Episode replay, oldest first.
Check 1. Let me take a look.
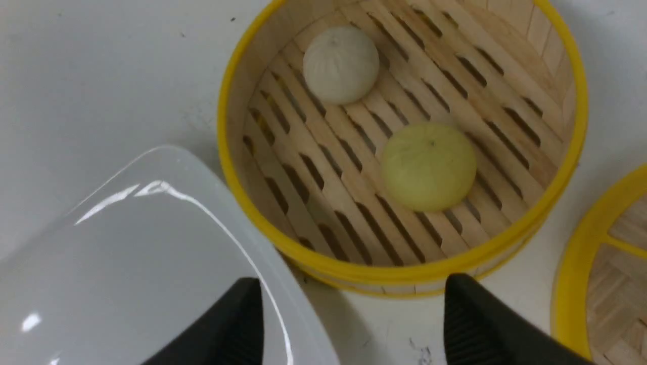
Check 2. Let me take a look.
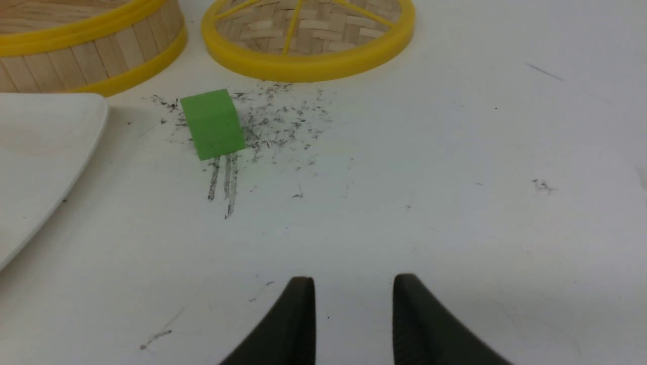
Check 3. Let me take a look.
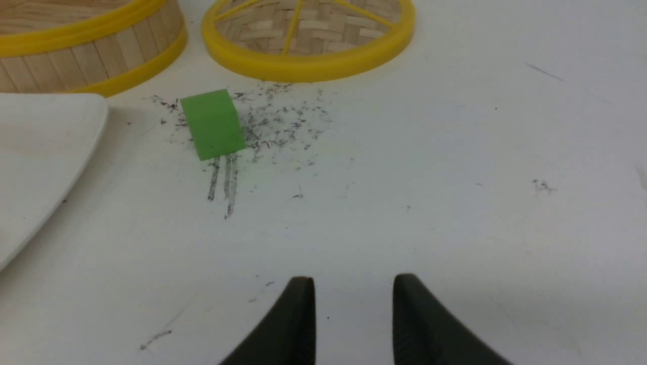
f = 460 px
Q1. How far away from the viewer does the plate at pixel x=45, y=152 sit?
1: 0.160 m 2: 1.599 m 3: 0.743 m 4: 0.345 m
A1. 4

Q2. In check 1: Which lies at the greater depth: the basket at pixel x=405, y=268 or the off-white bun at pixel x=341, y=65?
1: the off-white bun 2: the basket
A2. 1

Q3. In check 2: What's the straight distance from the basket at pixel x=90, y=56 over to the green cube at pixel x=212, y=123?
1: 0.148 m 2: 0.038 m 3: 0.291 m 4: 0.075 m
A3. 1

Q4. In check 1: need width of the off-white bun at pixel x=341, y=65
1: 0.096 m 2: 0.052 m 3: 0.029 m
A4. 2

